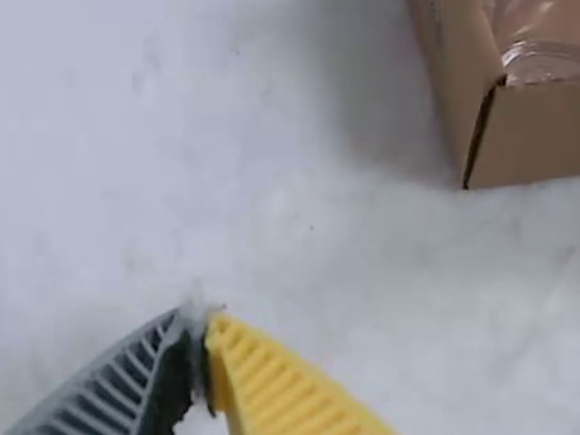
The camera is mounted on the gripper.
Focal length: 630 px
<question>Which is nearer to us in this shot, the spot at pixel (160, 34) or the spot at pixel (412, 167)?</question>
<answer>The spot at pixel (412, 167).</answer>
<question>I'd like the distance from the camera to the spot at pixel (152, 77).</question>
<answer>Approximately 22.6 centimeters.</answer>
<question>Depth-wise, the spot at pixel (0, 218) or the spot at pixel (391, 327): which comes first?</question>
<answer>The spot at pixel (391, 327).</answer>
<question>Taking 32 centimeters as the threshold, is the spot at pixel (509, 218) beyond it from the camera?</question>
<answer>Nope.</answer>
<question>How far is the spot at pixel (152, 77) from the spot at pixel (509, 218)?</question>
<answer>Approximately 12.9 centimeters.</answer>
<question>The spot at pixel (382, 275) is how far from the camera?</question>
<answer>Approximately 18.4 centimeters.</answer>
<question>Please estimate how far the spot at pixel (412, 167) lies from the spot at pixel (391, 327).</question>
<answer>Approximately 5.1 centimeters.</answer>
